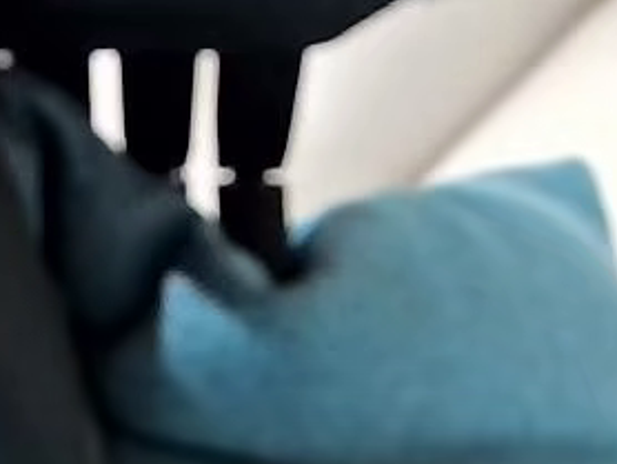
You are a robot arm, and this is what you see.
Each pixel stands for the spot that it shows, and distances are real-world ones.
How far do you reckon the point at [567, 52] is from the point at [473, 138]? Reply in plain English.
Straight-line distance, the point at [567, 52] to the point at [473, 138]: 8.2 cm.
What is the depth value of the point at [473, 138]? Answer in a sentence.
From the viewpoint of this photo, the point at [473, 138] is 54.3 cm away.
Estimate depth: the point at [567, 52]. Answer in a sentence.
The camera depth at the point at [567, 52] is 51.0 cm.
How far into the scene is the point at [613, 76], counting from the camera? Answer in a sentence.
Along the camera's viewing axis, the point at [613, 76] is 49.8 cm out.
Is the camera closer to the point at [518, 98] than to the point at [564, 385]?
no
What distance separates the point at [107, 422] from the camera? Answer in a sentence.
Relative to the camera, the point at [107, 422] sits at a depth of 9.5 cm.
